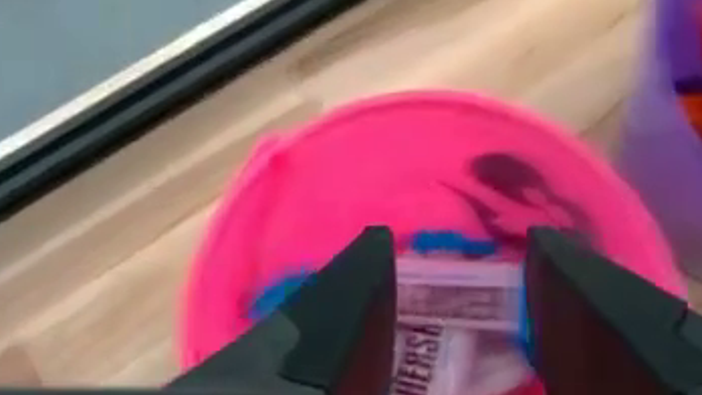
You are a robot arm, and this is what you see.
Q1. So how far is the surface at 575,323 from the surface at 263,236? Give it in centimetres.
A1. 16.0 cm

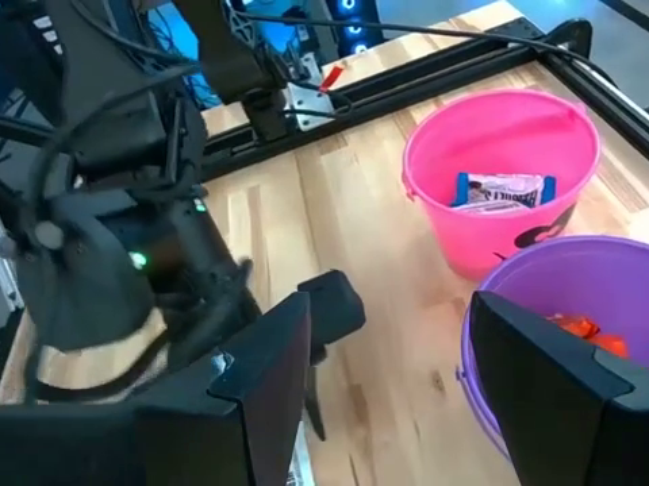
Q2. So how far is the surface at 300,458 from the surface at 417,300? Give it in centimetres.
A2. 16.5 cm

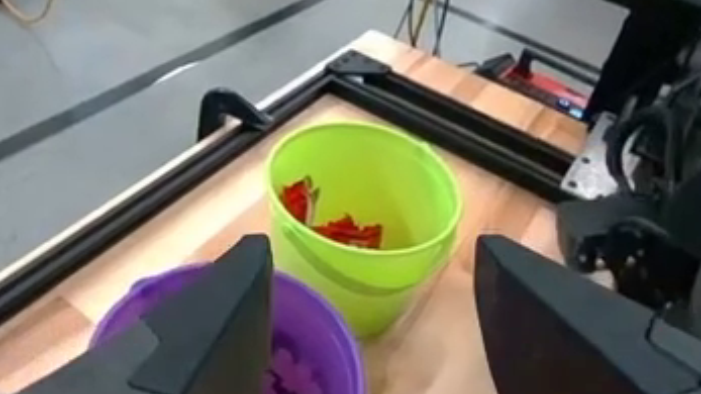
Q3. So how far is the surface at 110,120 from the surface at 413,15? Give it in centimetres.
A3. 117.6 cm

